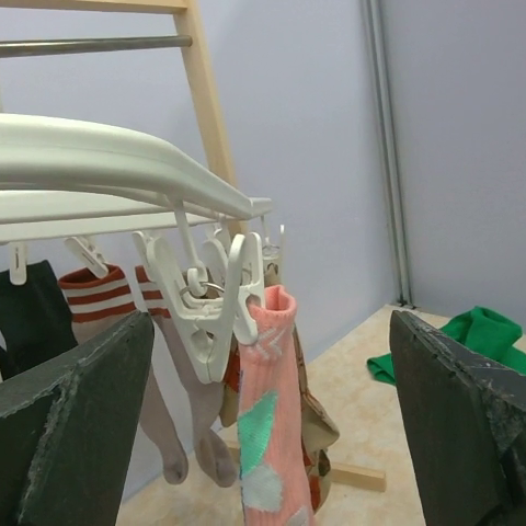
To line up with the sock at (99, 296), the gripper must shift left.
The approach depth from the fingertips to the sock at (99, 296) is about 8.2 inches.
